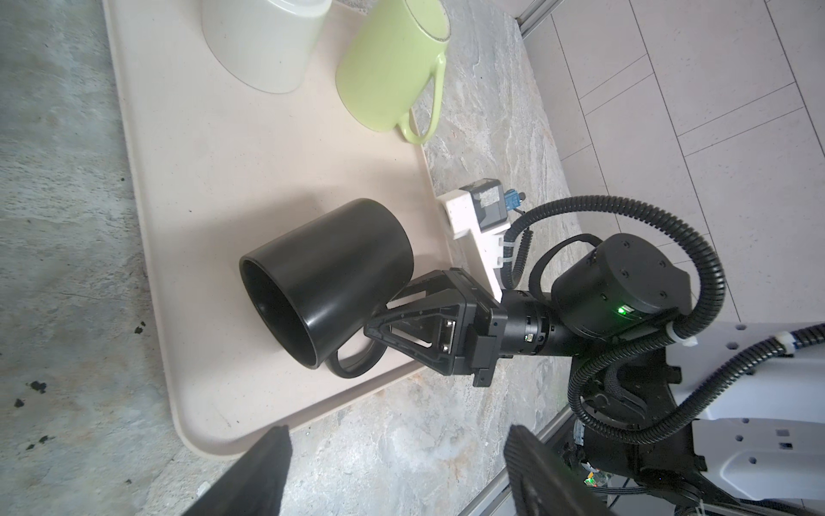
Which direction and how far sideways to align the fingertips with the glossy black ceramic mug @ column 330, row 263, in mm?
Maybe 40 mm to the left.
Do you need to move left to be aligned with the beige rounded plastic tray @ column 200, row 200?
Yes.
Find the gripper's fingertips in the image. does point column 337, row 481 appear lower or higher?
Point column 337, row 481 is lower in the image.
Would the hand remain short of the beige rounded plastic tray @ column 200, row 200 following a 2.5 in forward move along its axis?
Yes.
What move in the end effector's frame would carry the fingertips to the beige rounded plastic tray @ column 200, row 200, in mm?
Move 142 mm to the left, 39 mm up and 153 mm forward.
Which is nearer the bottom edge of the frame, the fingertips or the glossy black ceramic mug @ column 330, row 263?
The fingertips are closer to the bottom edge than the glossy black ceramic mug @ column 330, row 263.
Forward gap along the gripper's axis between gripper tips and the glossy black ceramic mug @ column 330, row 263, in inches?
Around 4.0 in to go.
